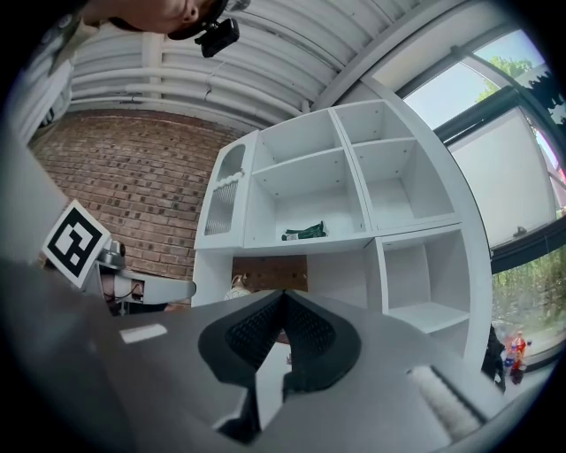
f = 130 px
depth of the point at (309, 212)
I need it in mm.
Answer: 646mm.
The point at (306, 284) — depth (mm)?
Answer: 1045mm.
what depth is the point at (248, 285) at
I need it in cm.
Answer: 83.4cm.
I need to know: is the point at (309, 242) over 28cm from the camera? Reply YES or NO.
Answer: YES.
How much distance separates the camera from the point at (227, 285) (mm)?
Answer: 682mm.
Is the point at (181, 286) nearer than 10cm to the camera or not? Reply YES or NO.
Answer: NO.
